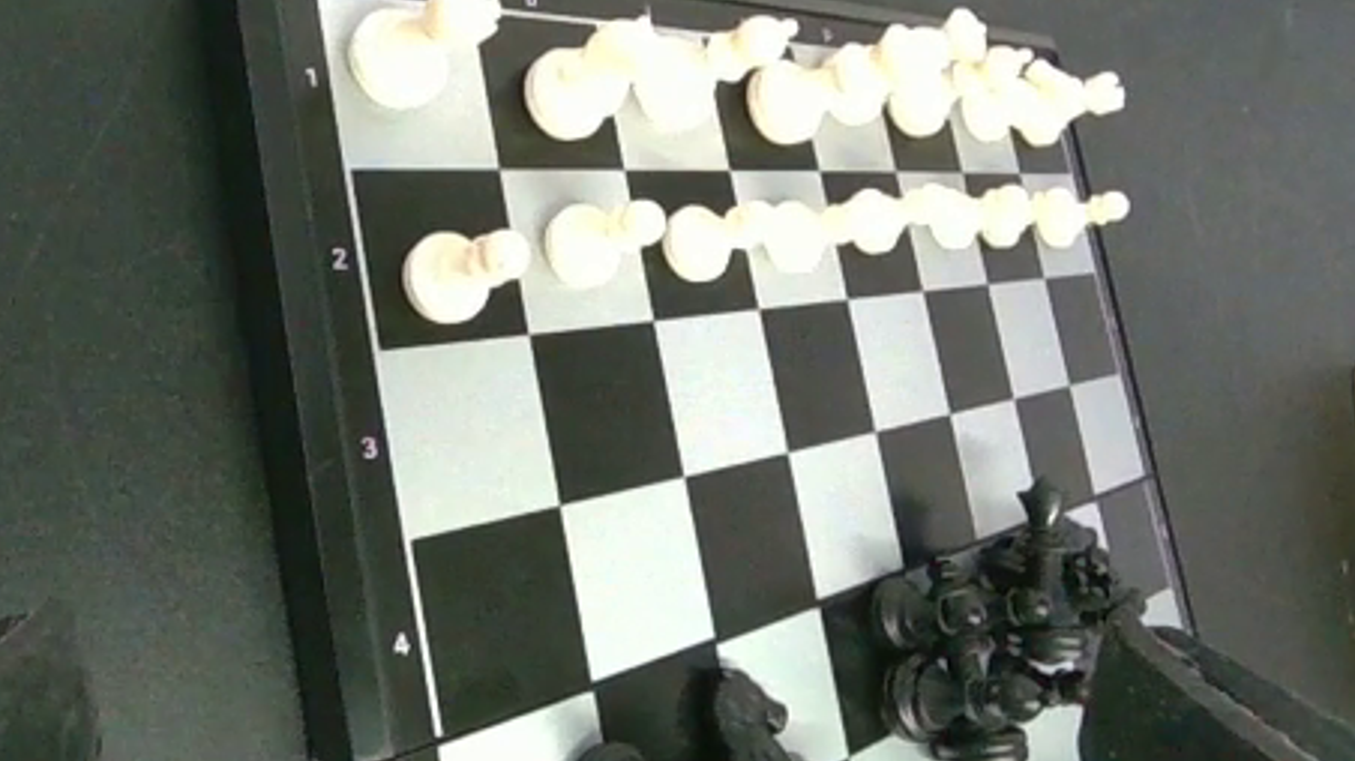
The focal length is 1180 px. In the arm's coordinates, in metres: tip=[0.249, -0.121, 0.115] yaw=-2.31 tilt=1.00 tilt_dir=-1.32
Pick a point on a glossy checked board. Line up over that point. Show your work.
Glossy checked board: pixel (559, 504)
Going straight down, the gripper lands at: (130, 679)
Gap right in the picture: about 0.068 m
Gap up in the picture: about 0.031 m
Picture right, in the arm's axes = (cos(yaw), sin(yaw)) = (cos(-2.31), sin(-2.31)) = (-0.674, -0.739)
Picture up, in the arm's axes = (-sin(yaw), cos(yaw)) = (0.739, -0.674)
Move = gap right * picture right + gap up * picture up = 0.068 * (-0.674, -0.739) + 0.031 * (0.739, -0.674) = (-0.023, -0.071) m
Target = tip + move = (0.249, -0.121) + (-0.023, -0.071) = (0.226, -0.192) m
Length of the move = sqrt((-0.023)^2 + (-0.071)^2) = 0.075 m
Lined up before moving (within 0.02 m)? 0.075 >= 0.02, so no
